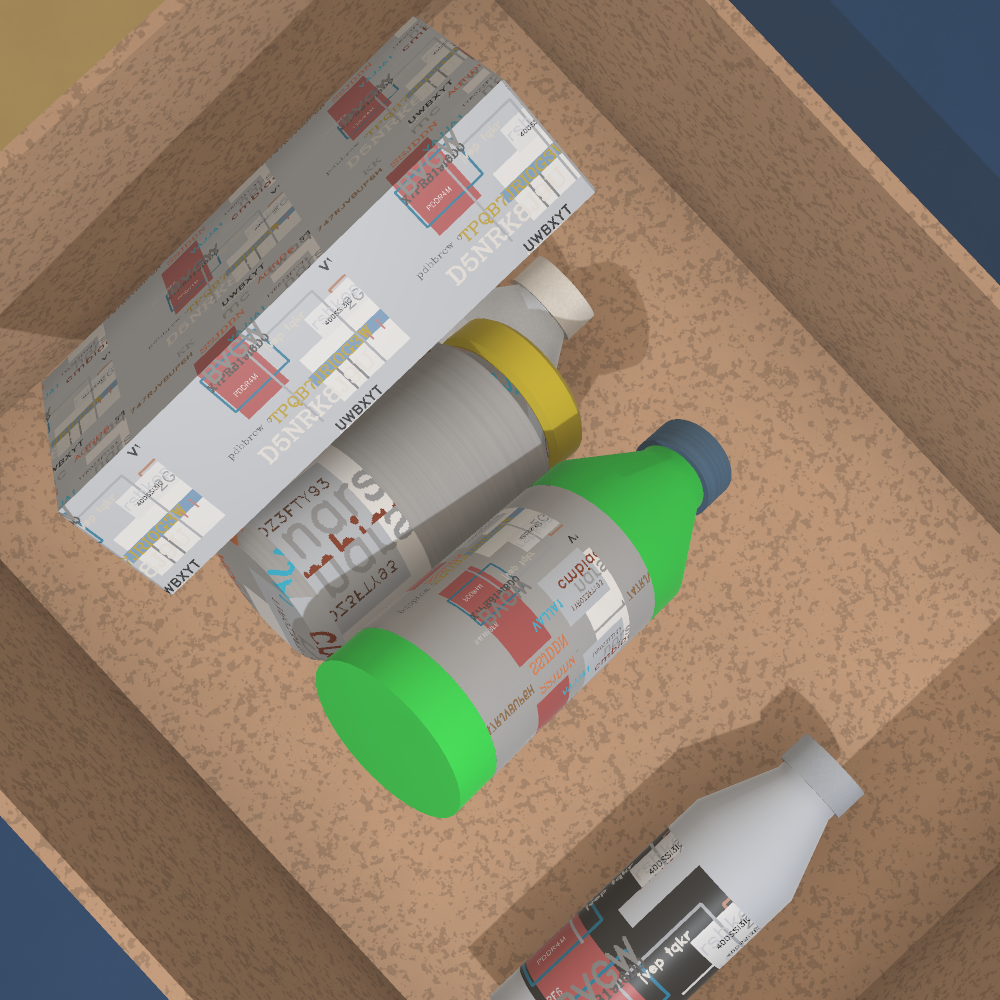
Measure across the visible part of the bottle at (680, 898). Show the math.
Actual size ~ 4.8 cm
Opposite edges: (639, 855), (733, 954)
Size in the image = sqrt((733 - 639)**2 + (954 - 855)**2) = 137 px
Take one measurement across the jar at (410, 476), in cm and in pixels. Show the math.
Actual size ~ 12.1 cm
Opposite edges: (254, 607), (549, 361)
Size in the image = sqrt((549 - 254)**2 + (607 - 361)**2) = 384 px
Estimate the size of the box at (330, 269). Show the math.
Actual size ~ 16.9 cm
Opposite edges: (68, 519), (515, 93)
Size in the image = sqrt((515 - 68)**2 + (519 - 93)**2) = 617 px
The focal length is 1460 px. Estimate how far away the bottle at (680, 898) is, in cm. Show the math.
Distance = focal length * actual size / size in the image = 1460 * 4.8 / 137 = 51.2 cm
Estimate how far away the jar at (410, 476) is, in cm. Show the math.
Distance = focal length * actual size / size in the image = 1460 * 12.1 / 384 = 46.0 cm
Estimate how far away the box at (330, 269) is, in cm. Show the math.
Distance = focal length * actual size / size in the image = 1460 * 16.9 / 617 = 40.0 cm
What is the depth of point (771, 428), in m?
0.570
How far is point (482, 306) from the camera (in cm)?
52.1
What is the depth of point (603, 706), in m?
0.566
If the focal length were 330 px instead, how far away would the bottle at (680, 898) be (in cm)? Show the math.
Distance = focal length * actual size / size in the image = 330 * 4.8 / 137 = 11.6 cm
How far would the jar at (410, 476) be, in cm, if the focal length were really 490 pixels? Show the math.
Distance = focal length * actual size / size in the image = 490 * 12.1 / 384 = 15.4 cm
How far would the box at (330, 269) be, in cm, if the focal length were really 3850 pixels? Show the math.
Distance = focal length * actual size / size in the image = 3850 * 16.9 / 617 = 105.5 cm
